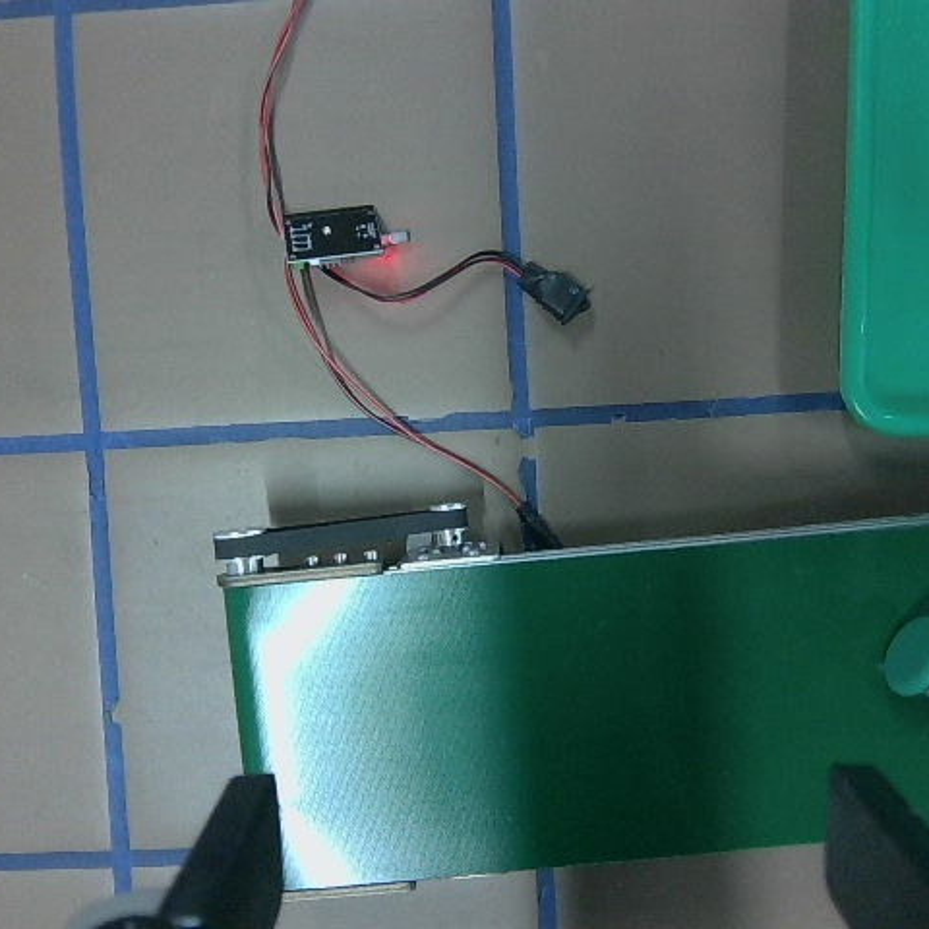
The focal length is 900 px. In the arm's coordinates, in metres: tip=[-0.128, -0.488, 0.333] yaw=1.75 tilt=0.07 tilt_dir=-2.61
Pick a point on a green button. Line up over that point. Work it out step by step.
Green button: pixel (920, 653)
Where the gripper would land: (515, 565)
Error right in the image ≈ 0.187 m
Error up in the image ≈ -0.042 m
Image right, in the arm's axes = (cos(yaw), sin(yaw)) = (cos(1.75), sin(1.75)) = (-0.178, 0.984)
Image up, in the arm's axes = (-sin(yaw), cos(yaw)) = (-0.984, -0.178)
Move = error right × image right + error up × image up = 0.187 × (-0.178, 0.984) + (-0.042) × (-0.984, -0.178) = (0.008, 0.191) m
Target = tip + move = (-0.128, -0.488) + (0.008, 0.191) = (-0.120, -0.297) m
Distance to move = √(0.008² + 0.191²) = 0.191 m
Lined up before the move (within 0.02 m)? 0.191 ≥ 0.02, so no
